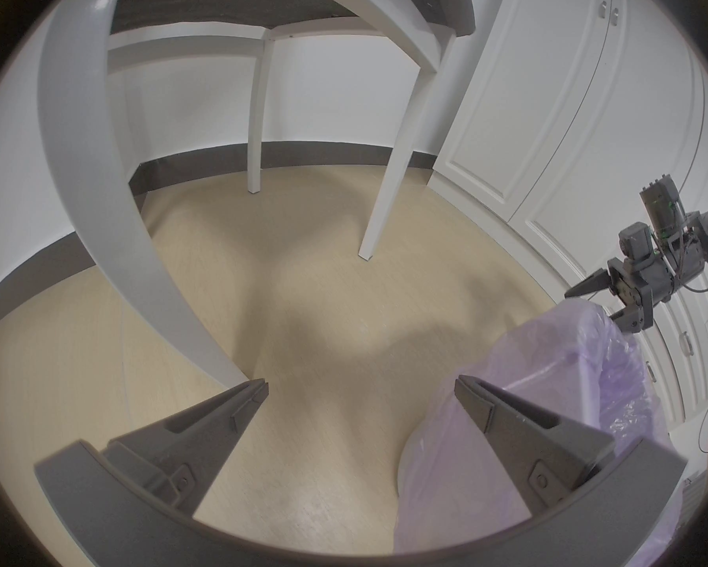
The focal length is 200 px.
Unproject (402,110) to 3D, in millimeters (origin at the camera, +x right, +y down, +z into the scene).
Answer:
(203, -743, 699)

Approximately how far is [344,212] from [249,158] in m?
0.286

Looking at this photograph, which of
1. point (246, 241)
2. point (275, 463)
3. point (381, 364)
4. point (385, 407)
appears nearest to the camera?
point (275, 463)

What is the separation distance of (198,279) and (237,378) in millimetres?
217

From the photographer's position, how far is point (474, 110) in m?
0.542

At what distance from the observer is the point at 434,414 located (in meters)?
0.261

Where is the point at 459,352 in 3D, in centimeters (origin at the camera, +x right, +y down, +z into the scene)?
(19.6, 12.8, 34.2)

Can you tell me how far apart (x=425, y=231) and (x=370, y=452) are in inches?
21.90

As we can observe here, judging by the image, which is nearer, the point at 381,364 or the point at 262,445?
the point at 262,445

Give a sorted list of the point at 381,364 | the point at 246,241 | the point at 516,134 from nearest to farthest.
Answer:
the point at 381,364
the point at 246,241
the point at 516,134

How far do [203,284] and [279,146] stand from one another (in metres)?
0.541

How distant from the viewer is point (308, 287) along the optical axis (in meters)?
0.357

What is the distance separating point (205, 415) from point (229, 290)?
307 mm

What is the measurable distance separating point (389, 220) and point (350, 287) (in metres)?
0.290

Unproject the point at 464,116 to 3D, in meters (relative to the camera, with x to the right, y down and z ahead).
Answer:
(0.422, -0.640, 0.585)

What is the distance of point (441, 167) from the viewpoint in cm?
75.7

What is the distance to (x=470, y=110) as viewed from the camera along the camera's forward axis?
21.85 inches

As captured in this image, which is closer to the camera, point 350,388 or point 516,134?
point 350,388

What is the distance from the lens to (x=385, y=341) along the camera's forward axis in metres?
0.325

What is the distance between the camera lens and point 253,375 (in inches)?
9.70

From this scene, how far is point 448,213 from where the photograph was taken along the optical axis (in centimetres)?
72.5

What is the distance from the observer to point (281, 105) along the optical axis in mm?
486
